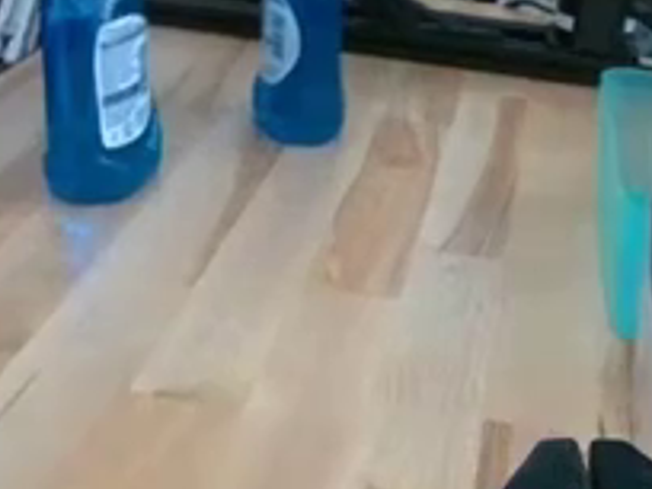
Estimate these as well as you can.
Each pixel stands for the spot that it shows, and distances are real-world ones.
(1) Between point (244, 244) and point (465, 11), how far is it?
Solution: 0.396 m
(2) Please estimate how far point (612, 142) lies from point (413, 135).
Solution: 0.171 m
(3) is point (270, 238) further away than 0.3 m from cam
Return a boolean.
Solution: True
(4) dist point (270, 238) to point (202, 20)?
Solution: 0.334 m
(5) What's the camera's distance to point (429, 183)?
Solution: 0.575 m
